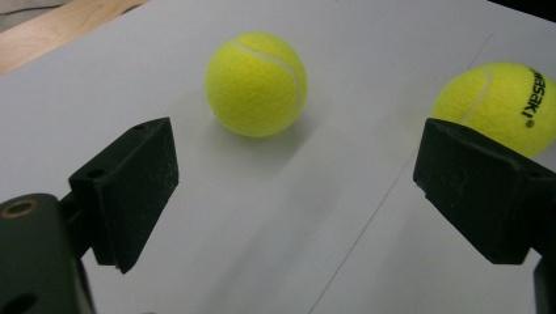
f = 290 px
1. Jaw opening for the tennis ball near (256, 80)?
6.1cm
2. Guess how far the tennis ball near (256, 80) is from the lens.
15.8cm
